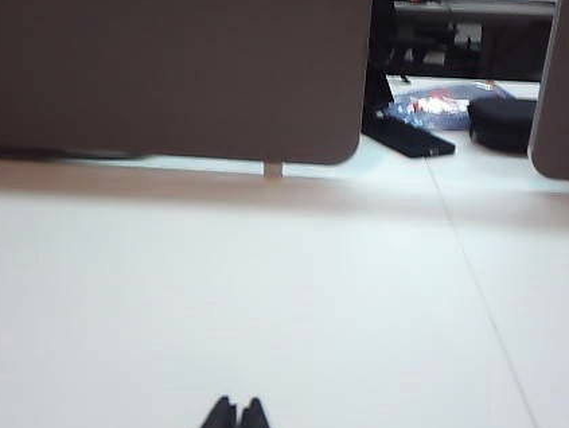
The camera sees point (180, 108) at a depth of 0.732 m.
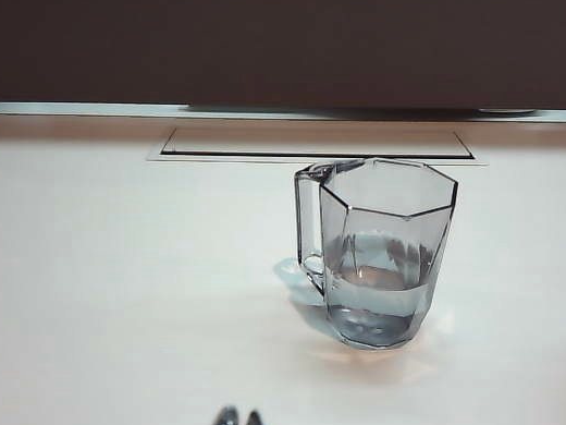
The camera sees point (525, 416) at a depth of 0.277 m.
